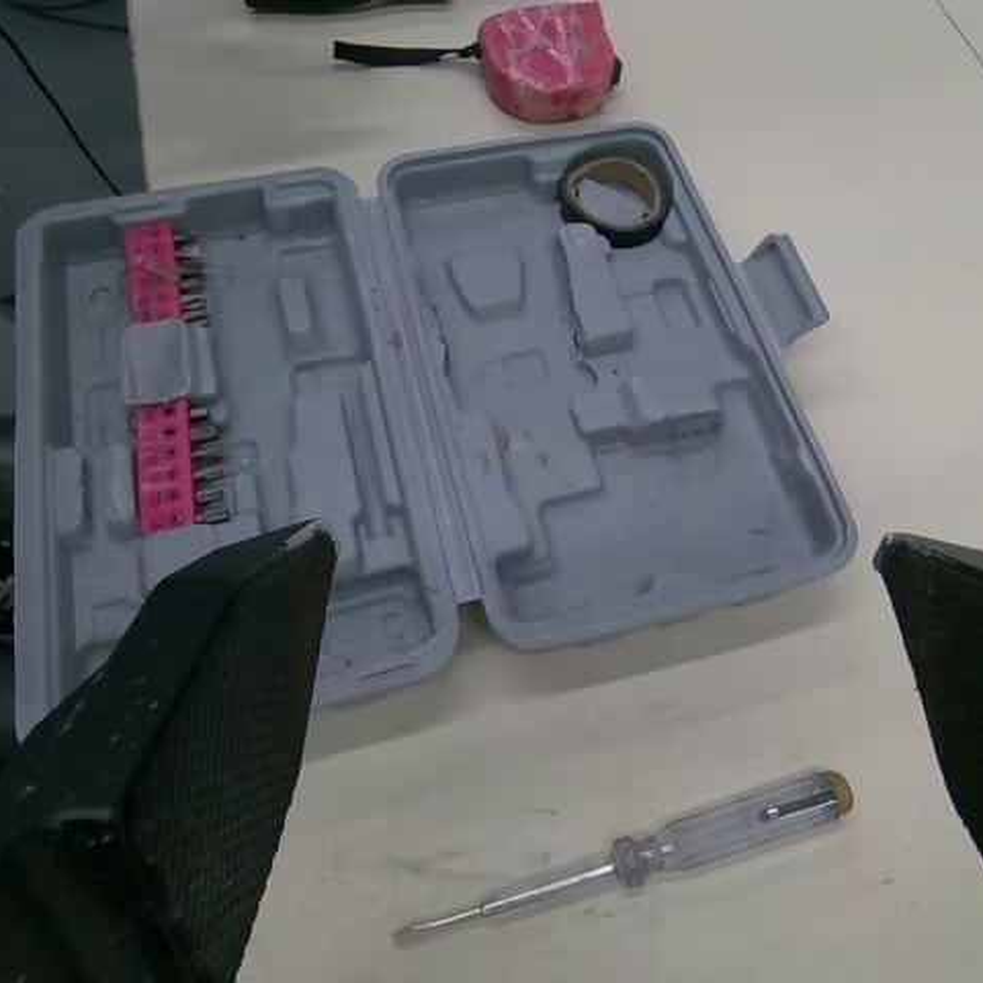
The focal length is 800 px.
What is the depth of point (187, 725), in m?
0.061
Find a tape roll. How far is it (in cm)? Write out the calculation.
Location: (625, 173)
Endpoints: (566, 172), (663, 222)
Size in pixels = √((663 − 566)² + (222 − 172)²) = 109 px
Actual size ≈ 4.4 cm
Distance from the camera = focal length × actual size / size in pixels = 800 × 4.4 / 109 = 32.3 cm
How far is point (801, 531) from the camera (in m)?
0.265
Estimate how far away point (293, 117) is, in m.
0.339
